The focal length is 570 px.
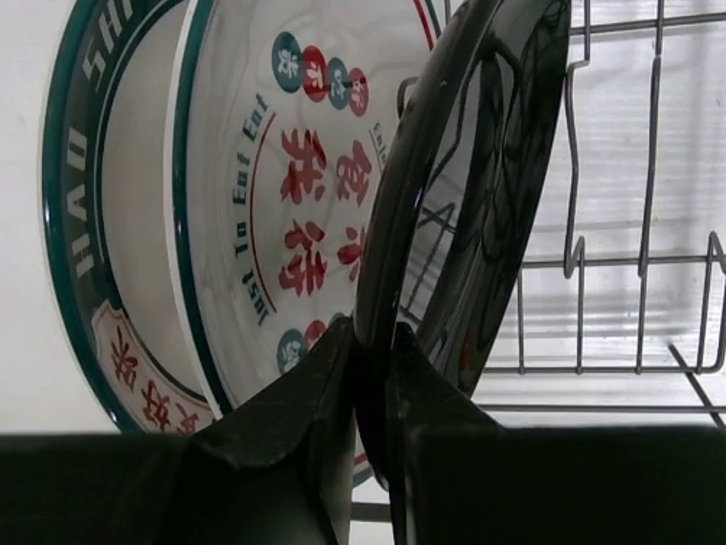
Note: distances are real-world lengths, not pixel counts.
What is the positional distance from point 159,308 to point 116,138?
1.90 inches

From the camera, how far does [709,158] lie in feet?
0.88

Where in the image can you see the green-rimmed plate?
(93, 204)

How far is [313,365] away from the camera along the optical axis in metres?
0.11

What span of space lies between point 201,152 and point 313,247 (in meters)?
0.07

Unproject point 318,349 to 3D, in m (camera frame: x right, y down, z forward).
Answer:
(-0.009, 0.016, 0.119)

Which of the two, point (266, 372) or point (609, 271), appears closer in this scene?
point (266, 372)

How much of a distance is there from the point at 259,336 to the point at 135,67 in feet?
0.27

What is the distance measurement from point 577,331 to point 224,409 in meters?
0.23

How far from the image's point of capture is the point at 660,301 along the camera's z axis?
29.6 centimetres

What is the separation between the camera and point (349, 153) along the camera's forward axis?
0.714 ft

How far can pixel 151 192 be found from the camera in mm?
157

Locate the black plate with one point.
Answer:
[482,161]

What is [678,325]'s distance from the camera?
0.978 feet

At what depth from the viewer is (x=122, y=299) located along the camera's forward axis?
154 millimetres

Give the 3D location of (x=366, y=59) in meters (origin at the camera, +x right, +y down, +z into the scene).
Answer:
(0.002, -0.084, 0.223)

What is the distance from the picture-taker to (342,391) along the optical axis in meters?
0.10

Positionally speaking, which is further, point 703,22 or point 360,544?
point 360,544

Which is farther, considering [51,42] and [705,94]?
[51,42]
